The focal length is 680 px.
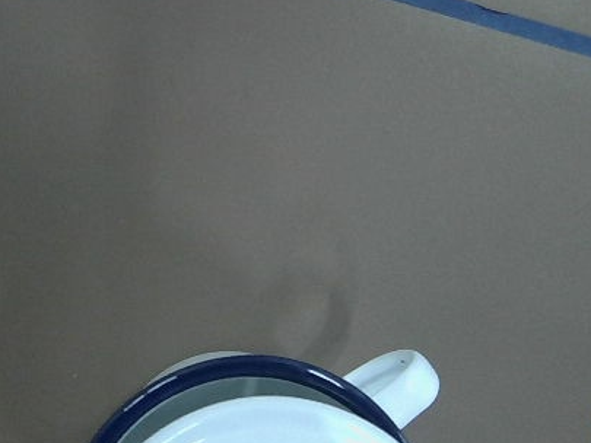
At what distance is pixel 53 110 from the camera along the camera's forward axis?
0.292 metres

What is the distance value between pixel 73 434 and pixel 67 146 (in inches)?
4.91

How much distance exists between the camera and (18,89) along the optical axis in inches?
11.43

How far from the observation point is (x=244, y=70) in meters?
0.308

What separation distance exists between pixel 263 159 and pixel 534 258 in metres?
0.132

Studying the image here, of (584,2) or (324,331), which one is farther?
(584,2)

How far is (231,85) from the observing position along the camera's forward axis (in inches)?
12.08

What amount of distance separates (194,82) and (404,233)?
0.117 meters

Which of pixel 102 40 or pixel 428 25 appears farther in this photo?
pixel 428 25

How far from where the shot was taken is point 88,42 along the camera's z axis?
0.298 m

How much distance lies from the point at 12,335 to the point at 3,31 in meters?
0.134

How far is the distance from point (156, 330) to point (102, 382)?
0.032 metres

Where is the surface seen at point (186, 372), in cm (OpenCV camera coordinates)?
(-3.2, 4.5, 19.8)

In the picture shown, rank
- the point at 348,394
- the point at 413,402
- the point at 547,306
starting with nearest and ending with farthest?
the point at 348,394 → the point at 413,402 → the point at 547,306

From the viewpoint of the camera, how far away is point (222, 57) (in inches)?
12.10

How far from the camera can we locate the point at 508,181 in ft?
1.060

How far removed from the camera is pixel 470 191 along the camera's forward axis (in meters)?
0.320

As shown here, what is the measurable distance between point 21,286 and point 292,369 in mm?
142

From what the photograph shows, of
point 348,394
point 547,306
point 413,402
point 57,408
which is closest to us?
point 348,394

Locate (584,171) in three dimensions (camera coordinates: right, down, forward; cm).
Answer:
(13.3, -2.3, 33.0)

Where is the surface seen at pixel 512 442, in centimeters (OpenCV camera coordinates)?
(9.7, 9.9, 31.0)

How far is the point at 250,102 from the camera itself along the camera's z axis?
30.7cm
